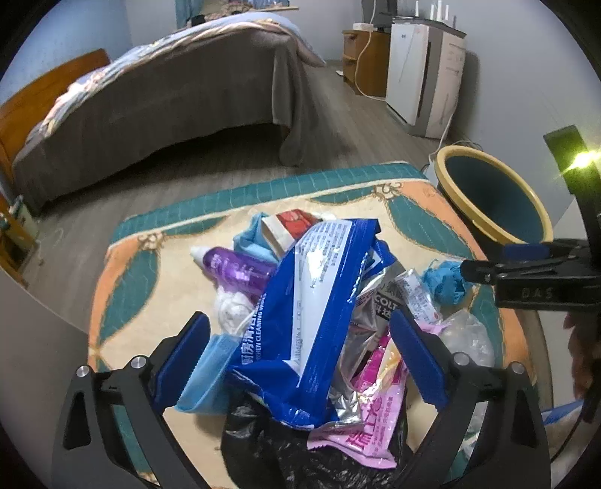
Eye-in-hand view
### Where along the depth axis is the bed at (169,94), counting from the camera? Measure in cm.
Roughly 55.7 centimetres.

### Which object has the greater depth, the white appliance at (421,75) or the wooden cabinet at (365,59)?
I think the wooden cabinet.

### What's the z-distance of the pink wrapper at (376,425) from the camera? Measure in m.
Maybe 0.109 metres.

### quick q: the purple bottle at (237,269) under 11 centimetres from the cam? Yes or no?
No.

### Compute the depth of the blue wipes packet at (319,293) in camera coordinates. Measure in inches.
Around 5.4 inches.

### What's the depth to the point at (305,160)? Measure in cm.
Maybe 77.6 centimetres.

